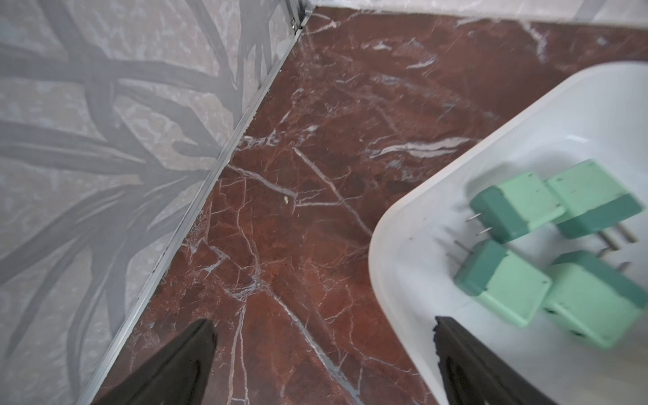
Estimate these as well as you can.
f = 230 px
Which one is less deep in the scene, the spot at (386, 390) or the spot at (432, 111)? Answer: The spot at (386, 390).
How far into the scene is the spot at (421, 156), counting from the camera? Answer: Approx. 0.237m.
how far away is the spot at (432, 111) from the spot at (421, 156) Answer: Approx. 0.056m.
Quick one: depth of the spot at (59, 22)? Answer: Approx. 0.183m.
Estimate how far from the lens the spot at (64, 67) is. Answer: Approx. 0.193m.
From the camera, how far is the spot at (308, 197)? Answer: Approx. 0.249m.
